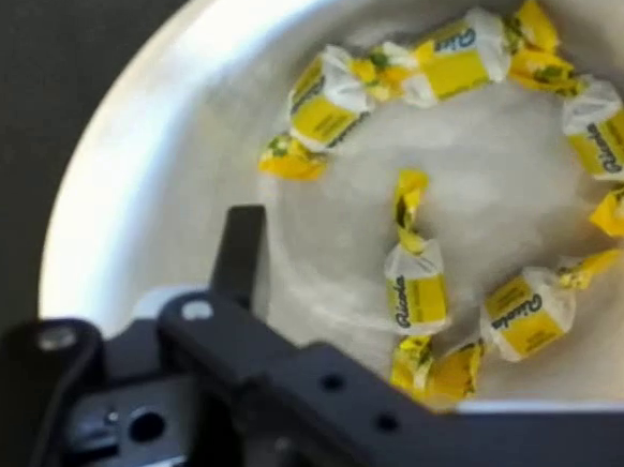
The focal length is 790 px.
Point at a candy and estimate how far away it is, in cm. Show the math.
Position in the image: (413, 270)
Edges: (402, 171), (421, 335)
Apparent size = sqrt((421 - 402)^2 + (335 - 171)^2) = 165 px
Actual size: about 4.2 cm
Distance = focal length * actual size / apparent size = 790 * 4.2 / 165 = 20.1 cm
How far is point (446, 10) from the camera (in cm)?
17.9
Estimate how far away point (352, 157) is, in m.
0.198
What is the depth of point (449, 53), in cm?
17.5
